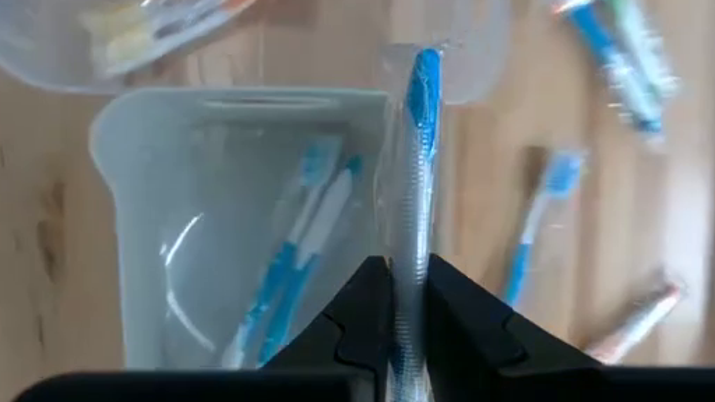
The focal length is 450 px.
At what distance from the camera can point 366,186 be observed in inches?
10.36

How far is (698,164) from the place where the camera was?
322 mm

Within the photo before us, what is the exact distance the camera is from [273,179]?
0.831ft

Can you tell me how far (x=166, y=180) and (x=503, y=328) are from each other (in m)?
0.216

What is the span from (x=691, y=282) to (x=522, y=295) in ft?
0.473

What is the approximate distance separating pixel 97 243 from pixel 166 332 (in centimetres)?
6.1

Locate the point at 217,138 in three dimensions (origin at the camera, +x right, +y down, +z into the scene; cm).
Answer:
(-7.6, -3.4, 24.6)

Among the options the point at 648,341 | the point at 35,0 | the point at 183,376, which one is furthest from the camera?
the point at 648,341

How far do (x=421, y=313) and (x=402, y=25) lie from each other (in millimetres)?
216

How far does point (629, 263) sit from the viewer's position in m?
0.316

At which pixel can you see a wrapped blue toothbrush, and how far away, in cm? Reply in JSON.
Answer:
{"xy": [422, 126], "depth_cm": 9.2}

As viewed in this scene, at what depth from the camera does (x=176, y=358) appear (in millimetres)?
248

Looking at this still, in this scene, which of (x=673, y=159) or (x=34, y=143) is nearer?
(x=34, y=143)

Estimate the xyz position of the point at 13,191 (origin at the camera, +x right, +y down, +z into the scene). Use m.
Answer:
(-0.175, -0.005, 0.229)

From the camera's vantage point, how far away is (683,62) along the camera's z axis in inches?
12.21

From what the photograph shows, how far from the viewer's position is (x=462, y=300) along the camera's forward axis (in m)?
0.077

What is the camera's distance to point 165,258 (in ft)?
0.808

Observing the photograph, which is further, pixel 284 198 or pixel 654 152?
pixel 654 152
